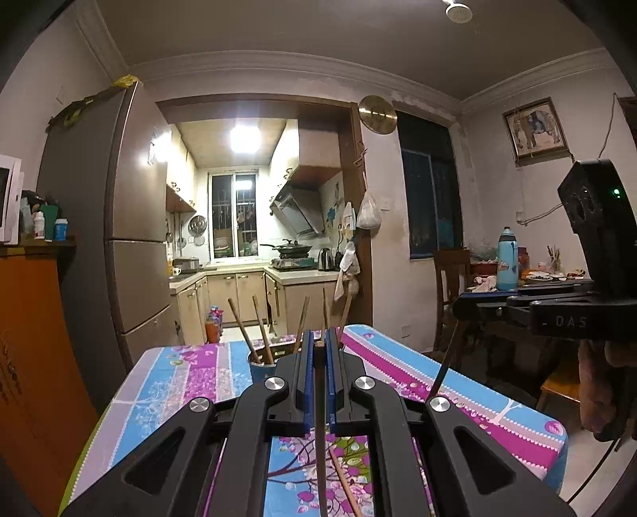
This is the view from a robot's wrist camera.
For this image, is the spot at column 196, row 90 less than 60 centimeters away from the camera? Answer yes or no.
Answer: No
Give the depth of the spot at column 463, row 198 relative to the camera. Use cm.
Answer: 208.5 centimeters.
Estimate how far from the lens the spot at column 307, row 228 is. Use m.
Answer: 2.671 meters or so.
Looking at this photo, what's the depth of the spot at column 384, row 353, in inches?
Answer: Looks like 24.4 inches.
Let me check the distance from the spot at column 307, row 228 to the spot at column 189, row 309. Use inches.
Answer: Estimated: 58.9 inches.
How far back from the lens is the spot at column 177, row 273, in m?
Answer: 2.638 meters or so.
